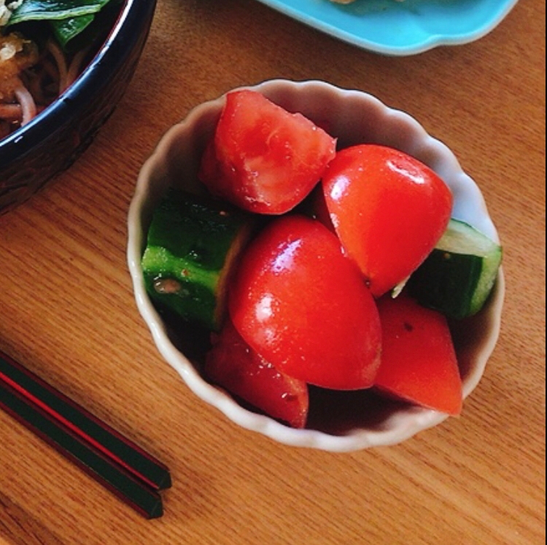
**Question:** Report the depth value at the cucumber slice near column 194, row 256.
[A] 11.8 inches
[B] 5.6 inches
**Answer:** A

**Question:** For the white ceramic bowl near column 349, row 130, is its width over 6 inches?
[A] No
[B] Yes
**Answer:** A

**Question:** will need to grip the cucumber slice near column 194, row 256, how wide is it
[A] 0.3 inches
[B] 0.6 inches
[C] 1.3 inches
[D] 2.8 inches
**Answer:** C

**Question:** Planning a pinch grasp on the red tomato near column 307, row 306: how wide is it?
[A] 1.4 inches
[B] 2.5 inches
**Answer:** A

